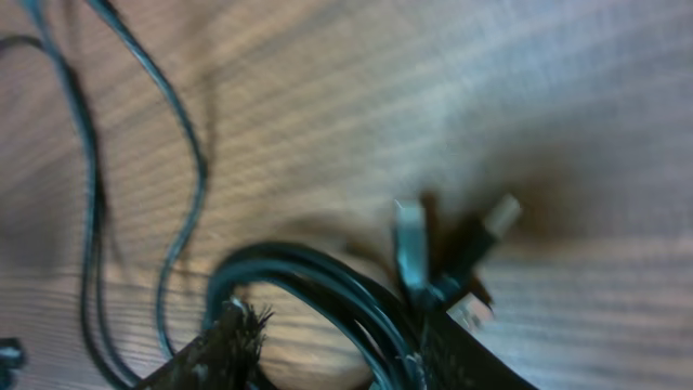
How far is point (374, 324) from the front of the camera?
12.6cm

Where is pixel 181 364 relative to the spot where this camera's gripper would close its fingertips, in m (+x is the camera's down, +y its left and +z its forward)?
(-0.005, 0.028, -0.034)

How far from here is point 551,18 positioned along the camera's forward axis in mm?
107

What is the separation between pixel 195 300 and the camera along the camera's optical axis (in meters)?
0.185

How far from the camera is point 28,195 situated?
238 mm

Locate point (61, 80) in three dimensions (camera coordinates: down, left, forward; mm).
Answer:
(-67, 169, 207)

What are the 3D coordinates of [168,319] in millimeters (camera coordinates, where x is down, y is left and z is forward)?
(71, 98, 196)

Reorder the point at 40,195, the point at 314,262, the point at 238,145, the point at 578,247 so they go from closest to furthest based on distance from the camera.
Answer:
1. the point at 578,247
2. the point at 314,262
3. the point at 238,145
4. the point at 40,195

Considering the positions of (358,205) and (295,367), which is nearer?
(358,205)

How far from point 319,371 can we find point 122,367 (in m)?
0.144

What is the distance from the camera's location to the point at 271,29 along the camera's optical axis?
0.481ft

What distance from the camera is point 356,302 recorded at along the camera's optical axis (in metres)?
0.128

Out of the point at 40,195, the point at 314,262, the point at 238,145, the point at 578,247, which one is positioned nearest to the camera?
the point at 578,247

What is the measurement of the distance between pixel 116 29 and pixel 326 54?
0.126 meters

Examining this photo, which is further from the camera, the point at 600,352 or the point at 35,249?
the point at 35,249

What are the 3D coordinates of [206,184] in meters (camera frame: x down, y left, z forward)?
(-0.004, 0.067, 0.172)

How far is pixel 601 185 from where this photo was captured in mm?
108

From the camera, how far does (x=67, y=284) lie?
0.232 meters

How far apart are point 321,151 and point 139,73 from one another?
0.370 ft

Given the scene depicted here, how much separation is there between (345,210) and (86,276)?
0.190 m

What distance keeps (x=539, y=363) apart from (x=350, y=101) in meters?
0.117

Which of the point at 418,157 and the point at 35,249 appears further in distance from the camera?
the point at 35,249

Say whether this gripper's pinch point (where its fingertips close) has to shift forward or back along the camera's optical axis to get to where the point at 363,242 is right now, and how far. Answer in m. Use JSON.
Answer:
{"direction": "forward", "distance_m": 0.047}

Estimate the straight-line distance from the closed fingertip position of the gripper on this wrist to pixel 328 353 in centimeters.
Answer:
7.1

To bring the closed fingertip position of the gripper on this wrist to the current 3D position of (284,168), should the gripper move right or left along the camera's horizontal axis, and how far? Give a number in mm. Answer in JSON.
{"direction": "left", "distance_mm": 26}

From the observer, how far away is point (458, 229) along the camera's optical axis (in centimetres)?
12.7

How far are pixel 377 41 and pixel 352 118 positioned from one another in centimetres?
2.9
